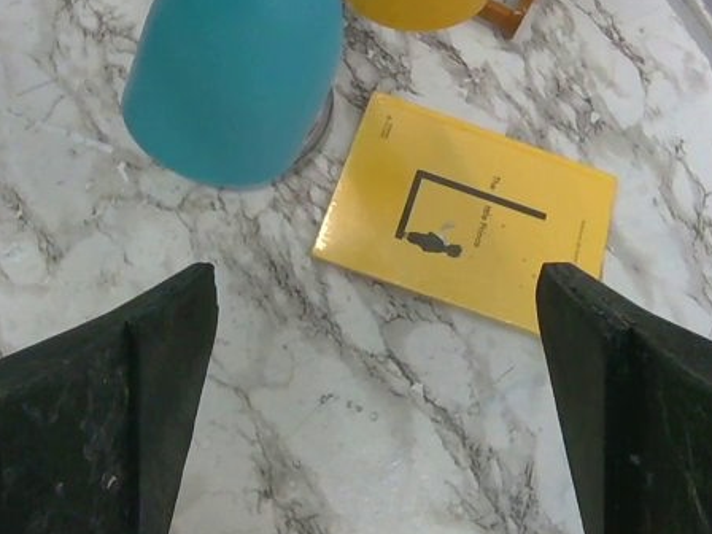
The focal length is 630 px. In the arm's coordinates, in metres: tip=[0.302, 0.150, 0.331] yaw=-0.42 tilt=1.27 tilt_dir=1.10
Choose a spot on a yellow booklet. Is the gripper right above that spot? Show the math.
Yellow booklet: at (452, 210)
Where the gripper would land: (321, 390)
Gap right in the image: about 0.095 m
Gap up in the image: about 0.132 m
Image right, in the arm's axes = (cos(yaw), sin(yaw)) = (cos(-0.42), sin(-0.42)) = (0.913, -0.408)
Image up, in the arm's axes = (-sin(yaw), cos(yaw)) = (0.408, 0.913)
Move = gap right * image right + gap up * image up = 0.095 * (0.913, -0.408) + 0.132 * (0.408, 0.913) = (0.141, 0.082) m
Target = tip + move = (0.302, 0.150) + (0.141, 0.082) = (0.443, 0.232) m
Distance to move = sqrt(0.141^2 + 0.082^2) = 0.163 m
Lined up (within 0.02 m)? 0.163 >= 0.02, so no
